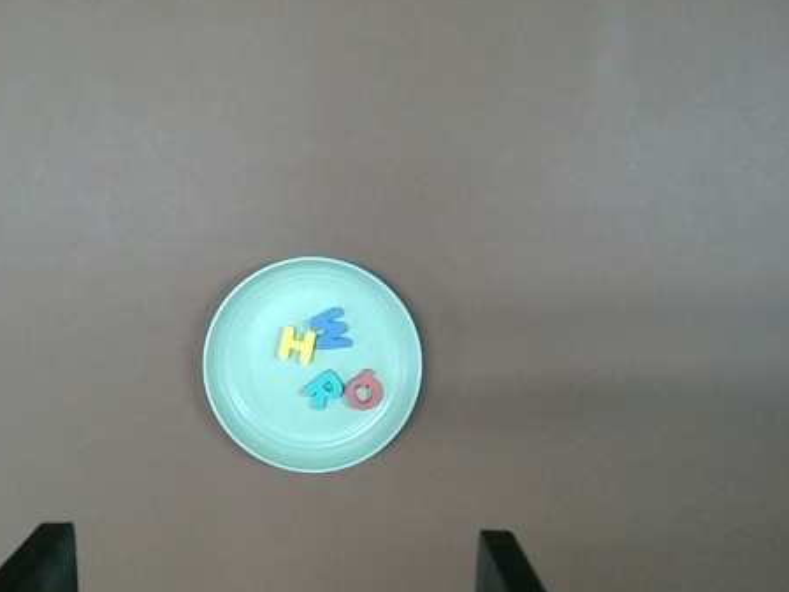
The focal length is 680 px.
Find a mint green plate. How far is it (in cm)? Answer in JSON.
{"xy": [259, 399], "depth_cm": 63.9}
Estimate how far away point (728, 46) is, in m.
0.62
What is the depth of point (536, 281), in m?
0.64
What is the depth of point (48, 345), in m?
0.64
